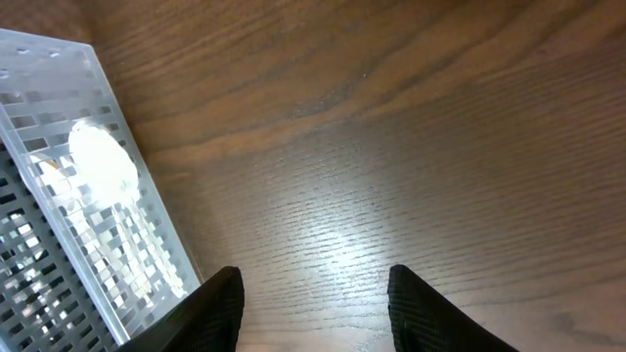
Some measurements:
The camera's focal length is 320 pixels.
depth of the point at (362,310) (meters)	0.265
the point at (624,238)-the point at (233,299) closer to camera	point at (233,299)
est. distance the point at (216,180) to the point at (624,238) (meters)	0.286
